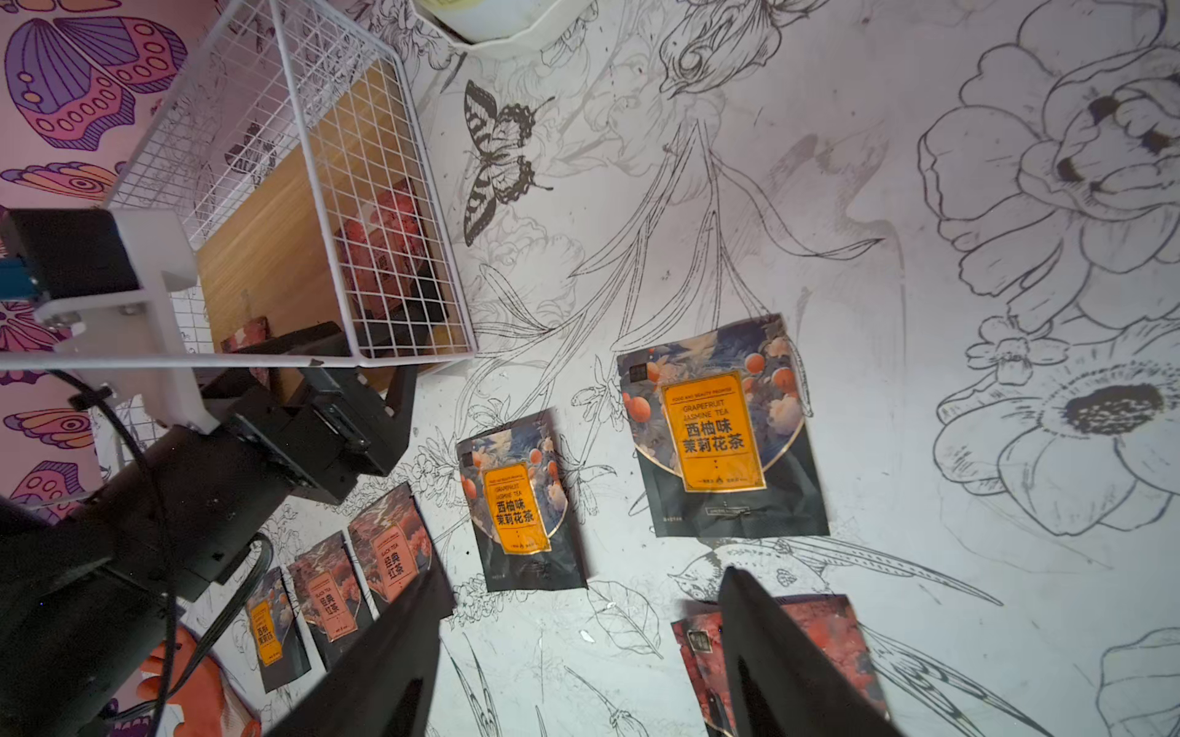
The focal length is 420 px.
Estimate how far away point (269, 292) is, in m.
0.34
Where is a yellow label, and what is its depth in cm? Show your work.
Position in the image: (707, 410)
Edges: (675, 446), (751, 428)
Apparent span = √((751 − 675)² + (446 − 428)²) = 78 px
Physical span ≈ 3.6 cm
Distance = focal length × physical span ÷ apparent span = 420 × 3.6 ÷ 78 = 19.4 cm
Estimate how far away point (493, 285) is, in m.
0.25
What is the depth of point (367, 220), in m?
0.28
